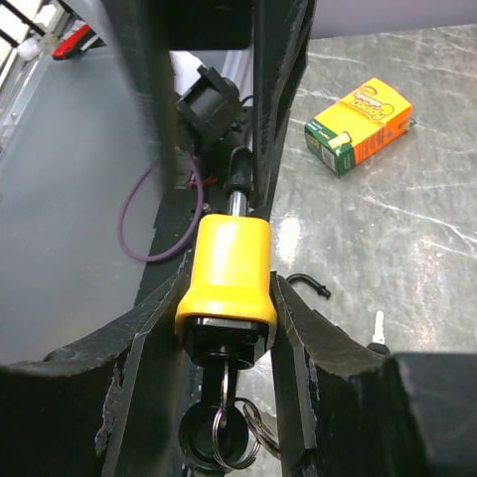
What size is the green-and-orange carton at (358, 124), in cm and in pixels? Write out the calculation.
Physical size ≈ 12.7 cm
Edge pixels: (316, 154), (401, 95)
Size in pixels = √((401 − 316)² + (154 − 95)²) = 103 px
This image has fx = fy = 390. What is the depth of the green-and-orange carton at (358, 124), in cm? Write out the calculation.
Distance = focal length × physical size ÷ size in pixels = 390 × 12.7 ÷ 103 = 48.1 cm
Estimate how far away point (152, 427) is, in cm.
9.3
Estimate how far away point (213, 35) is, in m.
0.174
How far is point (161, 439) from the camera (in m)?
0.102
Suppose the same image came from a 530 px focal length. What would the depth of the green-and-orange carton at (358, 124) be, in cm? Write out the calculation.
Distance = focal length × physical size ÷ size in pixels = 530 × 12.7 ÷ 103 = 65.3 cm
